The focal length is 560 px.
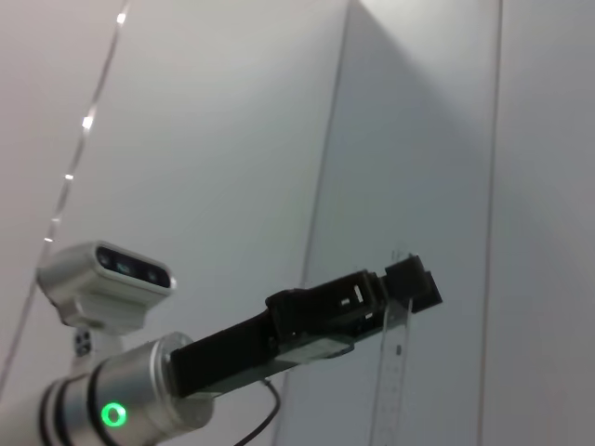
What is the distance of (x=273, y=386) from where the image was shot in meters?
0.918

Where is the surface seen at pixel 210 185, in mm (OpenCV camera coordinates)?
(-152, -64, 920)

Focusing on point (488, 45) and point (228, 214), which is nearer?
point (488, 45)

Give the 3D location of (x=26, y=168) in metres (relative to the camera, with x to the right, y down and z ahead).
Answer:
(-0.375, -0.076, 0.769)

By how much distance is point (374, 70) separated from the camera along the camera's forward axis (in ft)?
3.359

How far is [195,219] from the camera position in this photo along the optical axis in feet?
2.933

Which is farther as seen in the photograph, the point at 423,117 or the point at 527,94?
the point at 423,117

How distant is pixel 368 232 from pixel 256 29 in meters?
0.438

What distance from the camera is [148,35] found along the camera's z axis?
0.909m

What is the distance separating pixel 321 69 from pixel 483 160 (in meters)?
0.473

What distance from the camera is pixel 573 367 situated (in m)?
0.548

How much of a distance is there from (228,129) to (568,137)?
1.754 ft

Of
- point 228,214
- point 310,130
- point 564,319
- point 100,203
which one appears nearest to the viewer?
point 564,319

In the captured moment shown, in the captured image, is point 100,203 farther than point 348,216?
No

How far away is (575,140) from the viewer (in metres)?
0.631

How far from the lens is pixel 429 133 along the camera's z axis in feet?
2.753

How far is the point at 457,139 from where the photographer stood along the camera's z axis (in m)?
0.783

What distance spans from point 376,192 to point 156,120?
0.365 metres

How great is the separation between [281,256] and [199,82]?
1.065ft

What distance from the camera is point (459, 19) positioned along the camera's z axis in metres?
0.866

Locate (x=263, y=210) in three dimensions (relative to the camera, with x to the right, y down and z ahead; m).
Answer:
(-0.069, -0.024, 0.967)

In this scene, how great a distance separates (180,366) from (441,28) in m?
0.732

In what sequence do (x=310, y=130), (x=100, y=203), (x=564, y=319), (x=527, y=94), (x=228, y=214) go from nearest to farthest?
(x=564, y=319), (x=527, y=94), (x=100, y=203), (x=228, y=214), (x=310, y=130)
